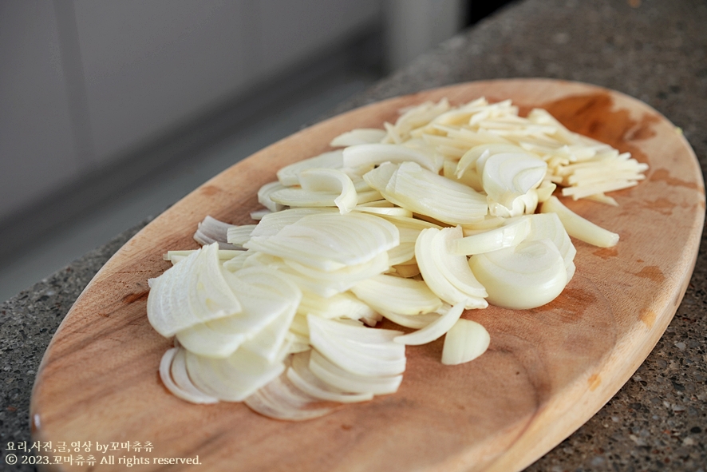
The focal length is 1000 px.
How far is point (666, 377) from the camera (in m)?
0.43
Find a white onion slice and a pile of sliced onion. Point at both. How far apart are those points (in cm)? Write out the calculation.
White onion slice: at (329, 239), depth ~ 43.0 cm
Pile of sliced onion: at (379, 258), depth ~ 42.8 cm
Difference across the image ~ 2.3 cm
Depth difference = 43.0 - 42.8 = 0.2 cm
Straight-line distance = sqrt(difference across the image**2 + depth difference**2) = sqrt(2.3**2 + 0.2**2) = 2.3 cm
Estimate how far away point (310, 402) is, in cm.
39.4
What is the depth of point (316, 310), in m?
0.41
